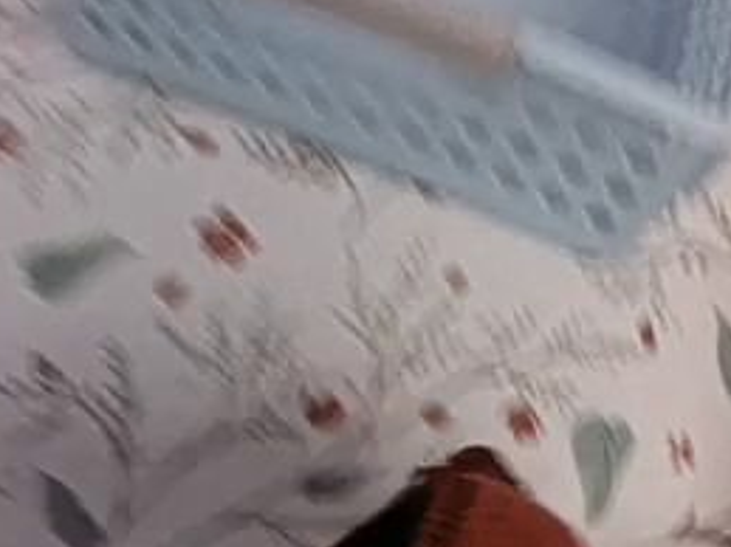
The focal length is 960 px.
Which sits closer to the camera, the spot at pixel [690, 162] or the spot at pixel [258, 111], in this frame?
spot at pixel [690, 162]
How much deeper does the spot at pixel [712, 74] sit in the image than the spot at pixel [52, 531] in millimetres? No need to be exact. Number only.
43
I want to know how far the spot at pixel [582, 187] is from the camera. Answer in millimetres. No need to be exact. Number only.
265
depth of the spot at pixel [402, 71]
Answer in millimetres. No need to be exact. Number only.
252
In three-dimensional space, how far apart are the spot at pixel [258, 111] and the spot at pixel [582, 187] in millimetres? No need to be exact. Number only.
101
Tell me the distance from the viewpoint to the spot at pixel [18, 418]. Answer in millimetres. No need to be exact. Number only.
242
